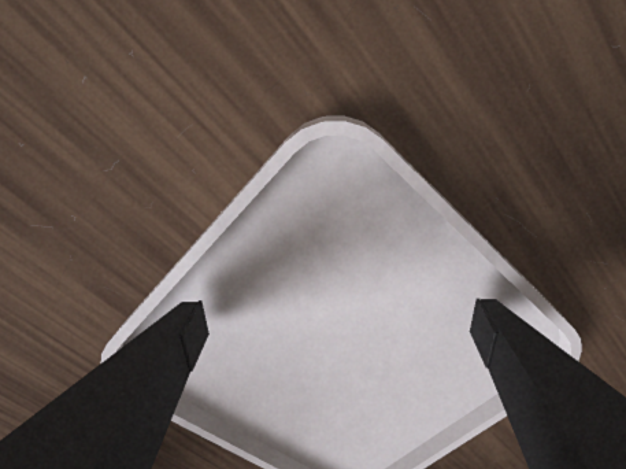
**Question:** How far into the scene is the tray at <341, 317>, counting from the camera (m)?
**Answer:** 0.148 m

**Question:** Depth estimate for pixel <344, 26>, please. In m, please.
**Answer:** 0.102 m

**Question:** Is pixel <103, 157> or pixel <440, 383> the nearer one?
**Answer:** pixel <103, 157>

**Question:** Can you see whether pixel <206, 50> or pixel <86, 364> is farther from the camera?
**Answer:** pixel <86, 364>

